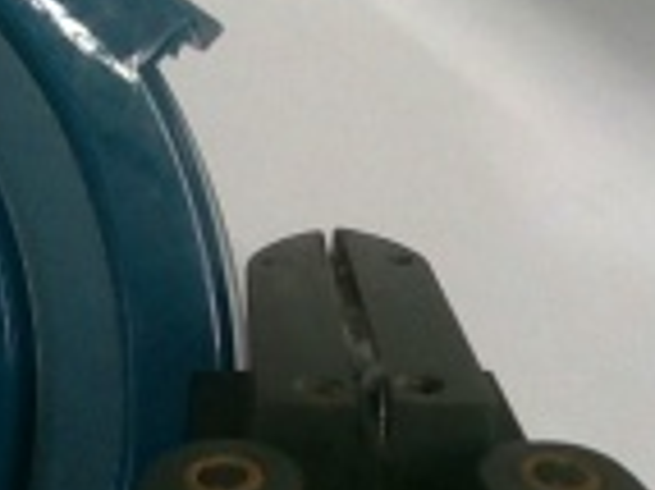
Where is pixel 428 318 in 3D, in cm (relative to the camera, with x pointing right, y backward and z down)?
(0.9, -9.7, 0.7)

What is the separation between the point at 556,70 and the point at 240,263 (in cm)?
6.4

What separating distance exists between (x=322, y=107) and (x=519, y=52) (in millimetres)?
36

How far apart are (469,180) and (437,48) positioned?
0.96 inches

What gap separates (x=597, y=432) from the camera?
0.540 ft

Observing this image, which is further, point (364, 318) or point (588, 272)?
point (588, 272)

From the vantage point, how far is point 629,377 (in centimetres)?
16.7

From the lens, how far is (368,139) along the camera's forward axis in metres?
0.17

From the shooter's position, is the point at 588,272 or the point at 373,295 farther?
the point at 588,272

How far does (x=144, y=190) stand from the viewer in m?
0.11

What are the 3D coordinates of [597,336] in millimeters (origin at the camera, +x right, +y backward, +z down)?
(44, -168, 15)

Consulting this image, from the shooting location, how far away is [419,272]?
11.6 cm

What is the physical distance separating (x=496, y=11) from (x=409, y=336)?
0.333 ft

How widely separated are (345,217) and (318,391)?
0.290ft

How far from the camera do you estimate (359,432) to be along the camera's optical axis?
0.08 metres

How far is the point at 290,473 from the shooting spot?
0.07m

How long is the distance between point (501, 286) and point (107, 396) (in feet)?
0.27

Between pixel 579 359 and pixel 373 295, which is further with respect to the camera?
pixel 579 359

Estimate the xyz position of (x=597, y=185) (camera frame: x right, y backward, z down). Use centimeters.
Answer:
(4.5, -17.3, -1.0)

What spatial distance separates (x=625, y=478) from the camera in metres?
0.07

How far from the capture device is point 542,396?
0.543 ft
